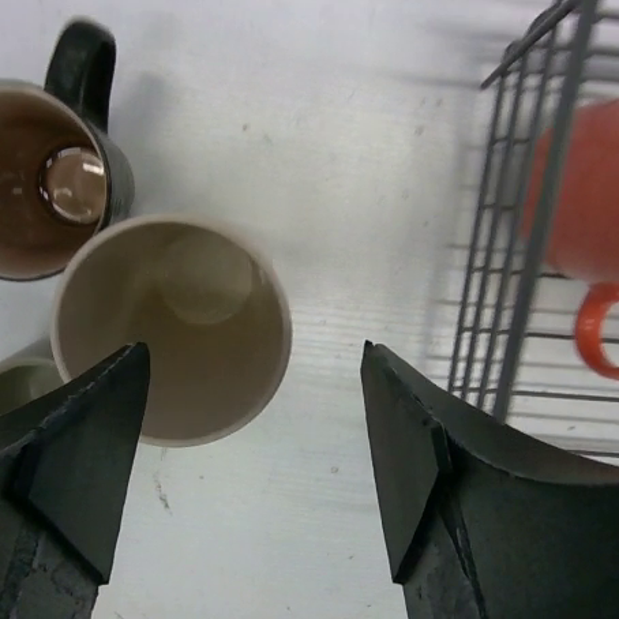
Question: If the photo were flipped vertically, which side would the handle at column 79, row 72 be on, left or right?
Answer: Left.

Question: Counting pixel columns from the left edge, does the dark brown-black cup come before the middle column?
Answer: Yes.

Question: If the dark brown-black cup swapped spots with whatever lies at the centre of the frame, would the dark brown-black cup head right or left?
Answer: Right.

